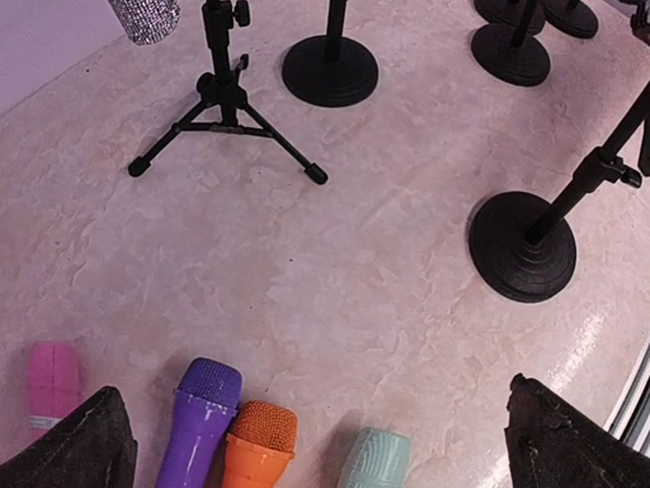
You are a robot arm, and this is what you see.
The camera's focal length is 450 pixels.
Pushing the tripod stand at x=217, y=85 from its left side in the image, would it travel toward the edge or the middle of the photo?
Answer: the middle
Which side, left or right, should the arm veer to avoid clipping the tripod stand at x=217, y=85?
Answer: right
